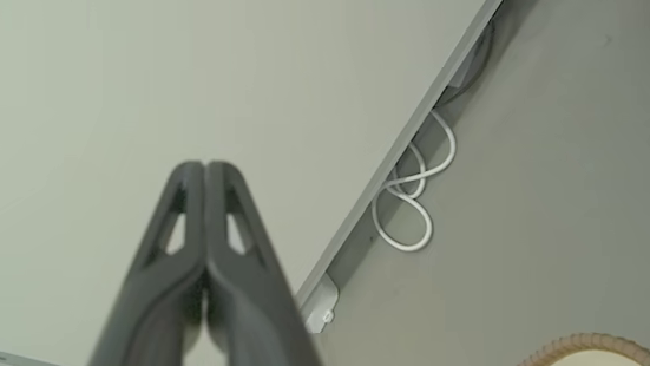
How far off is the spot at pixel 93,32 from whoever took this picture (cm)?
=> About 64.2cm.
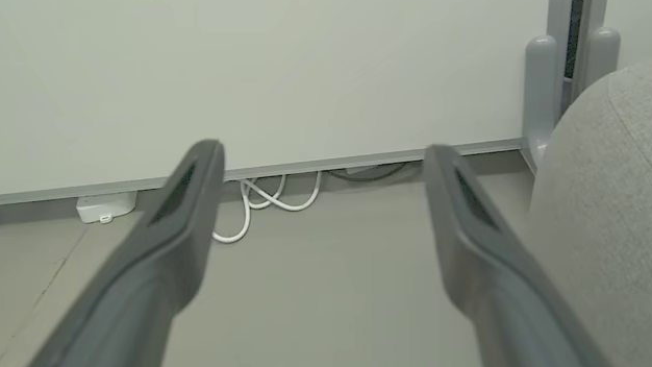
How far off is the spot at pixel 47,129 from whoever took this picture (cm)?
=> About 77.0cm.
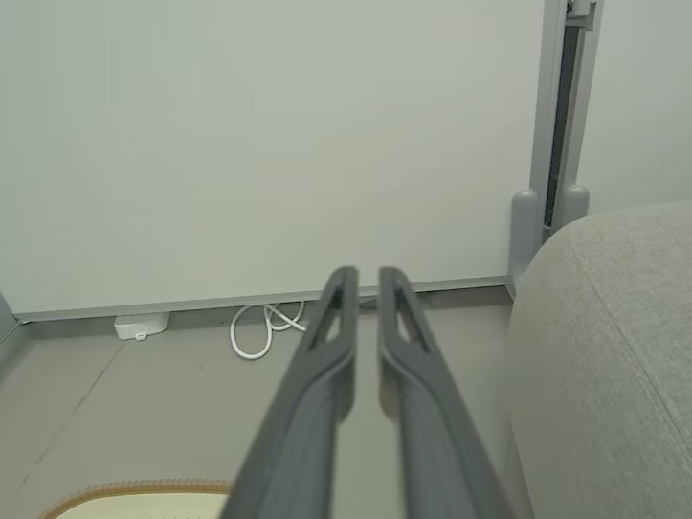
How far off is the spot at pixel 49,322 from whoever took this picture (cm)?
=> About 99.4cm.
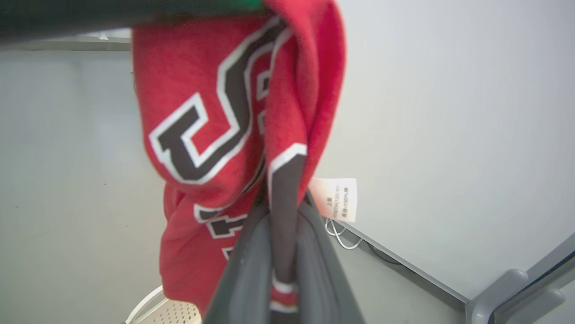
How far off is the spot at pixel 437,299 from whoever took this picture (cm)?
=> About 64.1cm.
